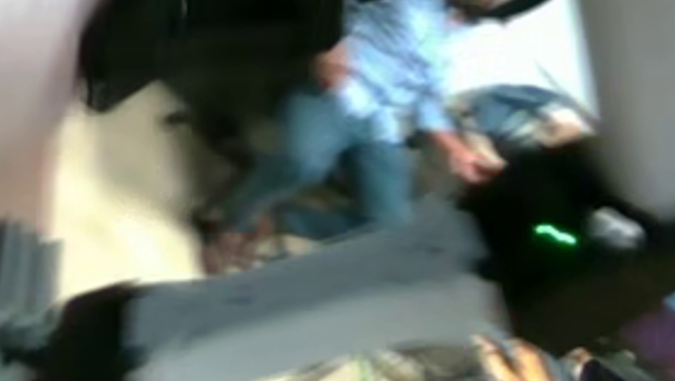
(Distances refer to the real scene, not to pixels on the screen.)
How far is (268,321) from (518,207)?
0.142 metres

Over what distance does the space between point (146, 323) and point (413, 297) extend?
0.150 m

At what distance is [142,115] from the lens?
270.1 cm

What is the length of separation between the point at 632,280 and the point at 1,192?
506 mm

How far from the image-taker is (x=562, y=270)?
39.9 centimetres

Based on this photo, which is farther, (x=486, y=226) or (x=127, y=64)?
(x=486, y=226)

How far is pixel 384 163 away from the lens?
267.1 centimetres

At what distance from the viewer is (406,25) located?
2.573 m

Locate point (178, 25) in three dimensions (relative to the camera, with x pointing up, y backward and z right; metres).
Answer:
(0.033, -0.152, -0.032)

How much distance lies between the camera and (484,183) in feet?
1.456

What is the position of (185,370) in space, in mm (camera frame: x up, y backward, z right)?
(-99, -438, -85)

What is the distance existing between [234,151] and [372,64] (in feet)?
2.186

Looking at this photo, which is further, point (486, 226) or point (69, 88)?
point (486, 226)

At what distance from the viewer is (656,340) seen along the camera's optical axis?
2.106 meters

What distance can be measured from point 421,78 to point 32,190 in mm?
2088

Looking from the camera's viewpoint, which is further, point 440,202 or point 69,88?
point 440,202

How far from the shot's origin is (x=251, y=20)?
0.564 feet

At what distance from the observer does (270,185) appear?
8.477 feet

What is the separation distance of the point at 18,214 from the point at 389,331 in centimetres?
38.7

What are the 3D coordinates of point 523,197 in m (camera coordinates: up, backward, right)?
(-0.003, -0.427, 0.092)

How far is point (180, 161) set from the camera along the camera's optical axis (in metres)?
2.762
